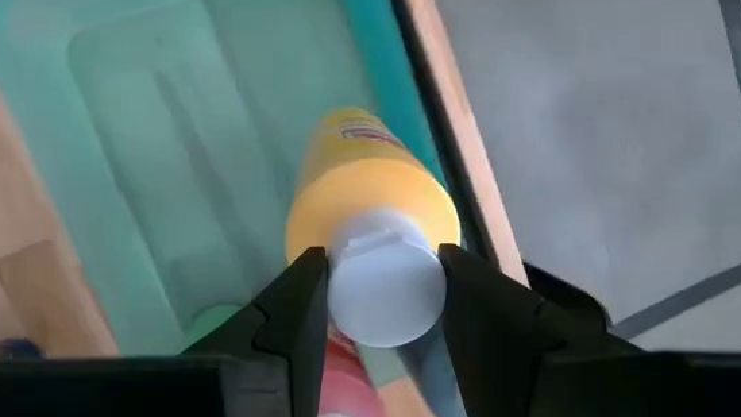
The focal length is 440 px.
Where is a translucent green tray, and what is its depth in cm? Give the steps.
Pixel: (173, 51)
Edges: (46, 182), (393, 17)
Apparent span = √((393 - 46)² + (182 - 17)²) = 384 px
Actual span ≈ 23.1 cm
Depth = focal length · actual span / apparent span = 440 · 23.1 / 384 = 26.5 cm
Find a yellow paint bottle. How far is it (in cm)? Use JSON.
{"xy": [371, 211], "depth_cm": 10.8}
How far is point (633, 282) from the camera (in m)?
1.342
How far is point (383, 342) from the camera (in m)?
0.097
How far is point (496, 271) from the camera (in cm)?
8.7
